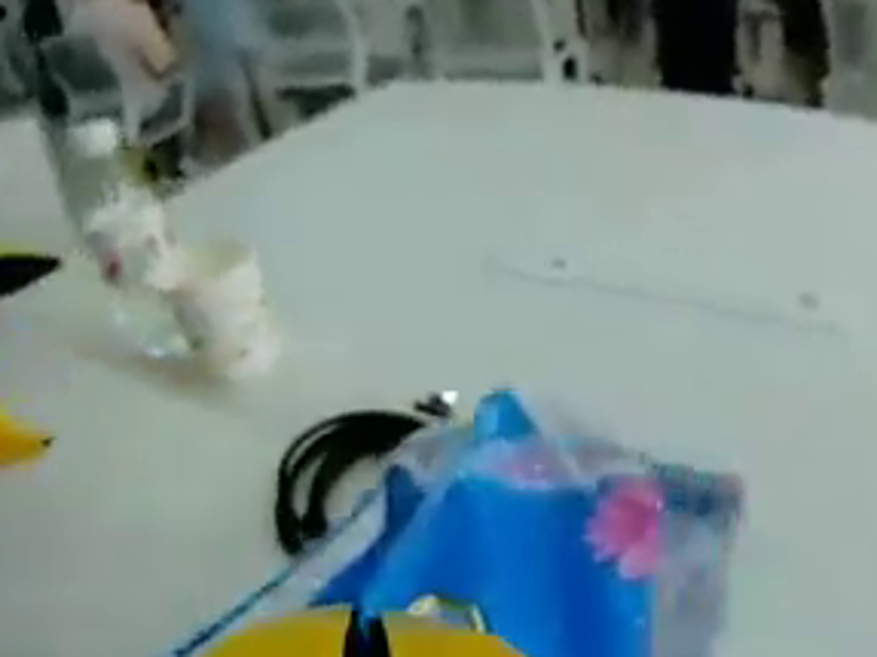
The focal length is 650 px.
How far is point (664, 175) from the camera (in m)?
0.60
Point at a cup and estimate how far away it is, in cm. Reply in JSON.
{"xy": [218, 297], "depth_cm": 39.2}
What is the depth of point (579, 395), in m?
0.36
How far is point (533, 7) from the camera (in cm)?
195.5
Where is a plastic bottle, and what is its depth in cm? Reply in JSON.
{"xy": [117, 212], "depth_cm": 41.3}
